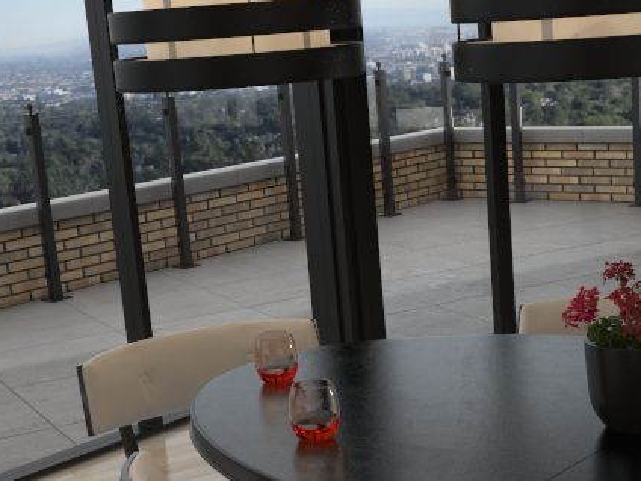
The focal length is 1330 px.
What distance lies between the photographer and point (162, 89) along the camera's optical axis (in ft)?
8.96

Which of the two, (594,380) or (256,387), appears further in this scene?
(256,387)

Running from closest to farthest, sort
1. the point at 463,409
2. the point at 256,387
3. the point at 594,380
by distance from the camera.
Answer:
the point at 594,380 < the point at 463,409 < the point at 256,387

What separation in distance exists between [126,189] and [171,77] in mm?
2392

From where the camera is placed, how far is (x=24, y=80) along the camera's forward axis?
4.78 meters

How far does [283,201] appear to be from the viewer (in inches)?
227

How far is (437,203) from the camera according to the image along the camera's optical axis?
5.67 metres

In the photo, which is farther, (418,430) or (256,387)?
(256,387)

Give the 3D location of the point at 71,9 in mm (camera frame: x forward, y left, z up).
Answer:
(4914, 884, 816)

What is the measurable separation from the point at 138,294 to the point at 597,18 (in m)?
3.23

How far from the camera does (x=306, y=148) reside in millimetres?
5850

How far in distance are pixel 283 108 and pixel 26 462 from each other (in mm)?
1863

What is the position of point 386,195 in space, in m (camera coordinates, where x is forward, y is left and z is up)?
(5.84, -0.29, 0.19)

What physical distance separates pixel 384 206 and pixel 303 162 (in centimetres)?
40

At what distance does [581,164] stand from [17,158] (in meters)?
2.11

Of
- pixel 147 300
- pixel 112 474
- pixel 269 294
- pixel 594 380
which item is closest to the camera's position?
pixel 594 380

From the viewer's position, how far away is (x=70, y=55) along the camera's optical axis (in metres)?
4.92

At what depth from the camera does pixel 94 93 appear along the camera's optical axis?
4999 mm

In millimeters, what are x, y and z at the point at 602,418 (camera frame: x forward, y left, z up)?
(2397, -515, -324)

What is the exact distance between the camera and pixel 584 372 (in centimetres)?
280

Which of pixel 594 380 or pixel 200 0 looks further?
pixel 200 0

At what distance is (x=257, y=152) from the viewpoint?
5.63m

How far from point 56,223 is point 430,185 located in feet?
5.33
